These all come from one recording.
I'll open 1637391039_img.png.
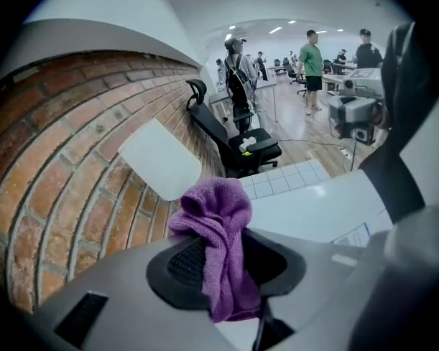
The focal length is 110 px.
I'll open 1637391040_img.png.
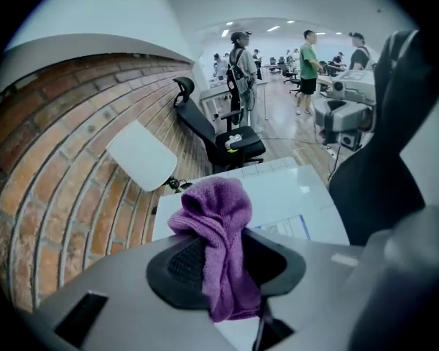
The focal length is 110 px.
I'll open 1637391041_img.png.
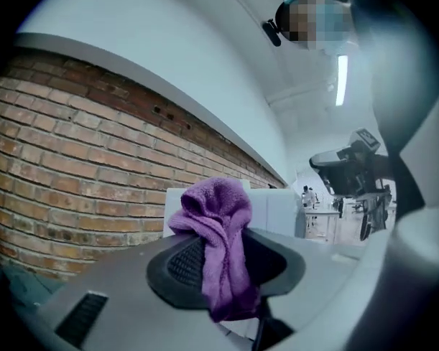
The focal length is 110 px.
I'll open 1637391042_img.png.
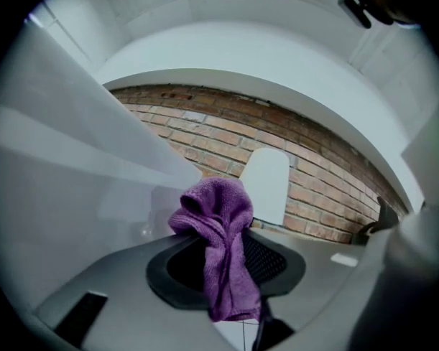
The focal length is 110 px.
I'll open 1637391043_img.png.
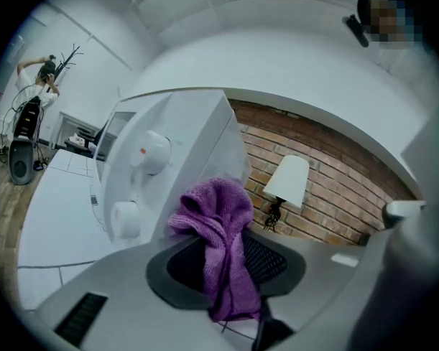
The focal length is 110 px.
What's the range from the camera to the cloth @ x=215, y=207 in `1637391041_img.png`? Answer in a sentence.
The cloth @ x=215, y=207 in `1637391041_img.png` sits 0.099 m from the camera.
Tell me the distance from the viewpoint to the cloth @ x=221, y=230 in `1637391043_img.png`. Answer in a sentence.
The cloth @ x=221, y=230 in `1637391043_img.png` sits 0.093 m from the camera.
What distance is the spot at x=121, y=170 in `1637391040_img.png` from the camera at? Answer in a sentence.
The z-distance from the camera to the spot at x=121, y=170 in `1637391040_img.png` is 0.294 m.
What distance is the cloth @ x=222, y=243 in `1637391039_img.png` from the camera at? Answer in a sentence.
The distance between the lens and the cloth @ x=222, y=243 in `1637391039_img.png` is 0.090 m.
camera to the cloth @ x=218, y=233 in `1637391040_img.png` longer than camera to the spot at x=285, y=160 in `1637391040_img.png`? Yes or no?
No.
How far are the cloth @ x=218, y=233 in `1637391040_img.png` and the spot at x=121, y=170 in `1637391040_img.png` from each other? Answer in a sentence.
As the crow flies, the cloth @ x=218, y=233 in `1637391040_img.png` to the spot at x=121, y=170 in `1637391040_img.png` is 0.393 m.
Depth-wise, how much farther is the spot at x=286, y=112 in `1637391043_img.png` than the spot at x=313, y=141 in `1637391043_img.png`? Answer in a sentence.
The spot at x=286, y=112 in `1637391043_img.png` sits deeper in the scene than the spot at x=313, y=141 in `1637391043_img.png`, by 0.077 m.
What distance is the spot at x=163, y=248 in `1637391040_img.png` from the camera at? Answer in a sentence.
Along the camera's viewing axis, the spot at x=163, y=248 in `1637391040_img.png` is 0.062 m out.
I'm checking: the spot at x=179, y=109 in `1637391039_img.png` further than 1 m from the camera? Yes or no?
No.
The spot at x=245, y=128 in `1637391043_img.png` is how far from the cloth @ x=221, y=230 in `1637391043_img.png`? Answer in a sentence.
Measured point to point, the cloth @ x=221, y=230 in `1637391043_img.png` and the spot at x=245, y=128 in `1637391043_img.png` are 0.628 m apart.
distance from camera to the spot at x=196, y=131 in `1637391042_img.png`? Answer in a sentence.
The distance from the camera to the spot at x=196, y=131 in `1637391042_img.png` is 0.451 m.
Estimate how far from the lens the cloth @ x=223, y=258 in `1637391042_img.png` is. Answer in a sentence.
The depth at the cloth @ x=223, y=258 in `1637391042_img.png` is 0.081 m.
